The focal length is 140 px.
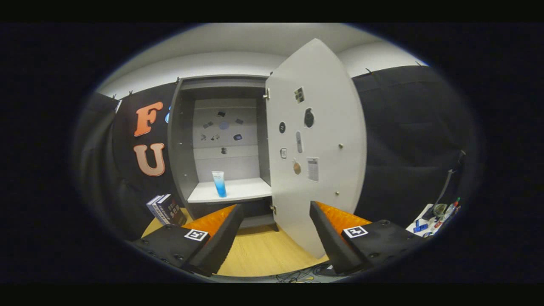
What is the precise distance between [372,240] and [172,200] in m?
0.86

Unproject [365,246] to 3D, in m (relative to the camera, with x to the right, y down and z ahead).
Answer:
(0.058, 0.064, 0.056)

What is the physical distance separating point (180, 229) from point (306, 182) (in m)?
0.33

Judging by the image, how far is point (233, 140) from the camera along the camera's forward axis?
79.3cm

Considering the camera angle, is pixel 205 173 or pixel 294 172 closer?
pixel 294 172

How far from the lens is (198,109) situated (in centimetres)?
69.1

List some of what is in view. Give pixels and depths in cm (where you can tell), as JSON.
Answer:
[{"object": "wooden tabletop", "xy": [263, 250]}, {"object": "blue-and-white tube", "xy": [219, 184], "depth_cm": 53.2}, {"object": "cabinet door", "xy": [327, 170]}, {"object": "white shelf", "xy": [242, 190]}]

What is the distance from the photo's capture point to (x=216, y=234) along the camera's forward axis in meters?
0.09

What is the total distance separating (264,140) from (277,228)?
562mm

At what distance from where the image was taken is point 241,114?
78.8cm

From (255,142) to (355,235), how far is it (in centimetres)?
80.8

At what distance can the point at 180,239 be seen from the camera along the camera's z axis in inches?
2.46

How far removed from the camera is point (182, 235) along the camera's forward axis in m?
0.07

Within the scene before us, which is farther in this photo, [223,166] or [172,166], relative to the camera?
[223,166]

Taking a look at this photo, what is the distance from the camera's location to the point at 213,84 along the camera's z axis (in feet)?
1.76

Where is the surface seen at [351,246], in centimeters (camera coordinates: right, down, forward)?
(5.2, 6.9, 6.5)

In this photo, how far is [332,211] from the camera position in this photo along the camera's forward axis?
0.404 ft

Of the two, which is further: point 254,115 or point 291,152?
point 254,115
